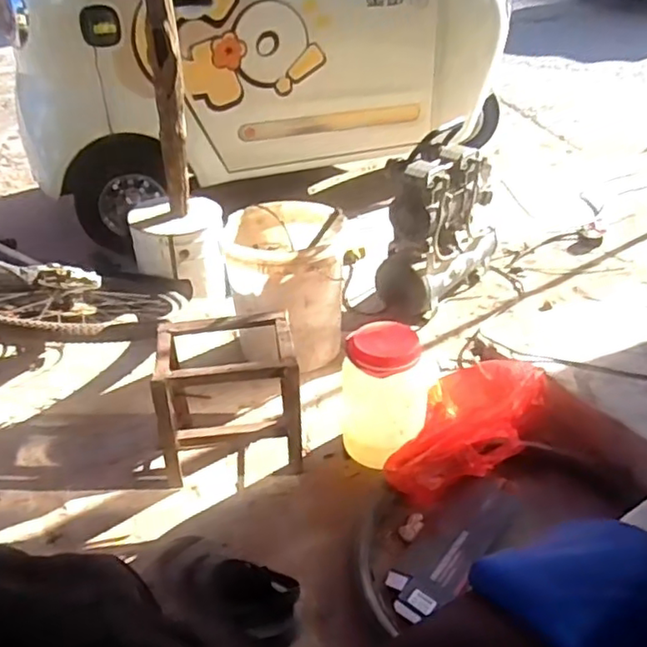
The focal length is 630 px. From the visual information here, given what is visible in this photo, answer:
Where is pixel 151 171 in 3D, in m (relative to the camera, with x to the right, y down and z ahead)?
(-0.675, -0.596, 2.453)

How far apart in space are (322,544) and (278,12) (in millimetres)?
1876

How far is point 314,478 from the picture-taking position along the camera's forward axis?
1.263 metres

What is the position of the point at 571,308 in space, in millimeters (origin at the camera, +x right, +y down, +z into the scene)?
(687, -43, 1735)

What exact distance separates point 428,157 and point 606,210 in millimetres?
990

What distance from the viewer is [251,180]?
2.633m

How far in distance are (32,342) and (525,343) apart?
1.370 meters

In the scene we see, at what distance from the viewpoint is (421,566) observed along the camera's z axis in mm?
1068

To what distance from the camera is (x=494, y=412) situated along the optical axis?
1247 mm

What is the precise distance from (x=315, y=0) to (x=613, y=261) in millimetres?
1372

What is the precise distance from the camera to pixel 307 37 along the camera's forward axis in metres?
2.313

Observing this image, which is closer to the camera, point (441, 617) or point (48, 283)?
point (441, 617)

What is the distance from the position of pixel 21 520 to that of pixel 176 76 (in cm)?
122.1

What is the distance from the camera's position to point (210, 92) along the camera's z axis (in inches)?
91.24

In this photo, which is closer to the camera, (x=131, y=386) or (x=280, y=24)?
(x=131, y=386)

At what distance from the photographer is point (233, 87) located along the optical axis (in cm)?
234.6

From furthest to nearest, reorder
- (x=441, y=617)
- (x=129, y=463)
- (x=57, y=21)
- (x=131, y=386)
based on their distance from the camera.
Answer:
(x=57, y=21) > (x=131, y=386) > (x=129, y=463) > (x=441, y=617)

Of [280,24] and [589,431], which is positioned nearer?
[589,431]

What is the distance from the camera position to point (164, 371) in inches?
45.72

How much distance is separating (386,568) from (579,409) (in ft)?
1.759

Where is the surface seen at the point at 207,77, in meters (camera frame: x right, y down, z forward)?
(-0.424, -0.894, 2.280)

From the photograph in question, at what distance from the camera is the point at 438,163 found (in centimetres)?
163.3

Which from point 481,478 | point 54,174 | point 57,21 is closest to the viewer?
point 481,478
